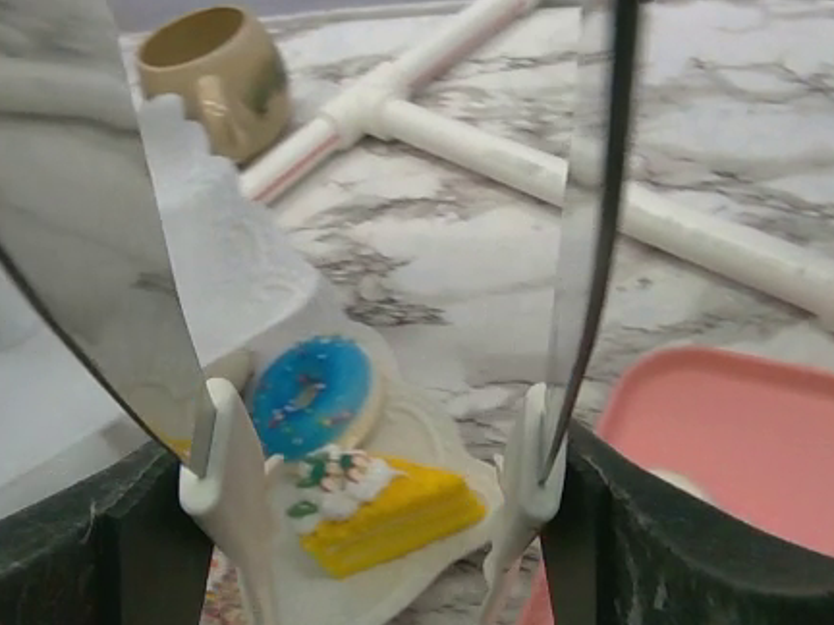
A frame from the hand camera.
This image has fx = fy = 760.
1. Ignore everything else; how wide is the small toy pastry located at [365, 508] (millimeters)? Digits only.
60
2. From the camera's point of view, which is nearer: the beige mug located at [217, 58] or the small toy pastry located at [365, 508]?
small toy pastry
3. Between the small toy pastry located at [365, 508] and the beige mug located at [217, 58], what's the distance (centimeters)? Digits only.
33
